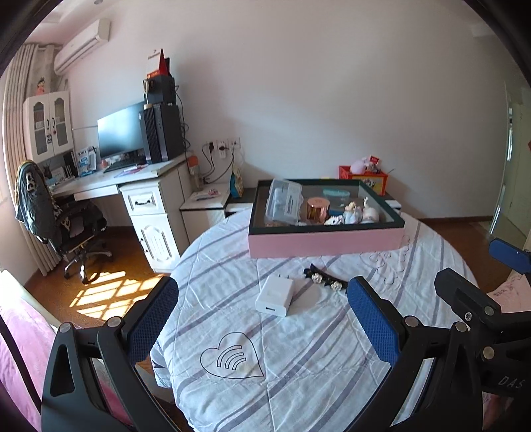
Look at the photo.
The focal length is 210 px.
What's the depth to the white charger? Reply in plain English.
9 inches.
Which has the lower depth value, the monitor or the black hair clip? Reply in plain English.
Pretty sure it's the black hair clip.
